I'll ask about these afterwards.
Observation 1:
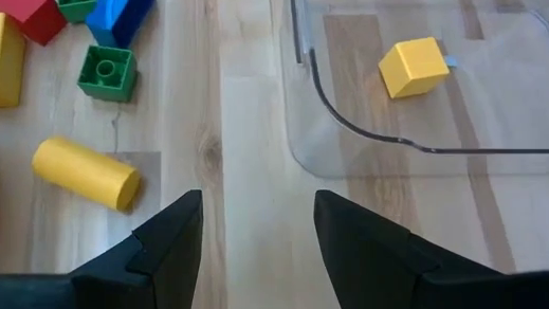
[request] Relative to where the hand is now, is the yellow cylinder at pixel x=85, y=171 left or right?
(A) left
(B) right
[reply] (A)
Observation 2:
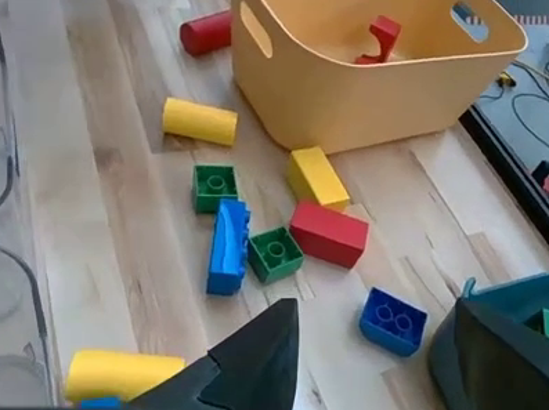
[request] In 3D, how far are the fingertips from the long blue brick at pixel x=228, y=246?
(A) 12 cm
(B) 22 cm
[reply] (B)
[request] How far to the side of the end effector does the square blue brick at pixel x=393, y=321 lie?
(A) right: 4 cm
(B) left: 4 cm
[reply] (A)
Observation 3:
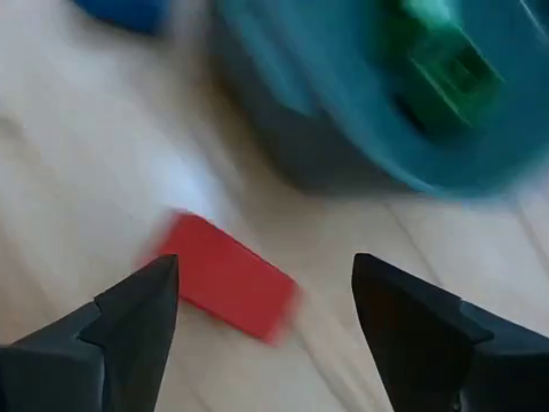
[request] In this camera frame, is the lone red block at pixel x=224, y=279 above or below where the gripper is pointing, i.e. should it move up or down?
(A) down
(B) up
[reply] (A)
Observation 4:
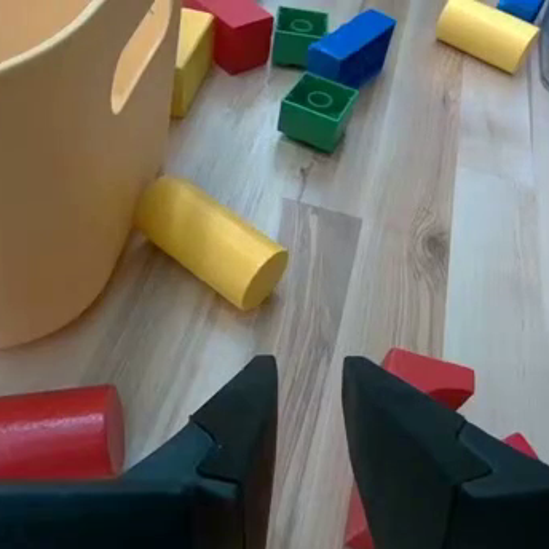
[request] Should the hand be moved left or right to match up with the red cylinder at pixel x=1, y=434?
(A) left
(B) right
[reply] (A)
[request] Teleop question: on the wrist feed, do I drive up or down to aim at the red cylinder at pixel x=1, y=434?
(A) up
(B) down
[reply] (B)
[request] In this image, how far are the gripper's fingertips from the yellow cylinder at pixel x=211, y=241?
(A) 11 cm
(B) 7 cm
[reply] (A)
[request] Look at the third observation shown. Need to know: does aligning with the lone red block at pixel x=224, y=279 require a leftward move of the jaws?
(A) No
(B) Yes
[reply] (B)
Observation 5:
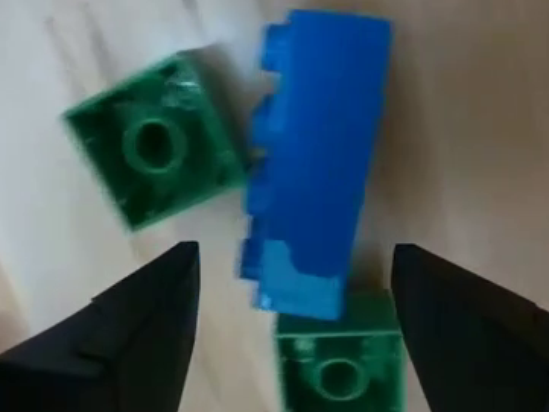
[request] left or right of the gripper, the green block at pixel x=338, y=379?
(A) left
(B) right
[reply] (B)
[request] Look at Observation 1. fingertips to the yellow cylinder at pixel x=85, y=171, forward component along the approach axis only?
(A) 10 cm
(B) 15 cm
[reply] (A)
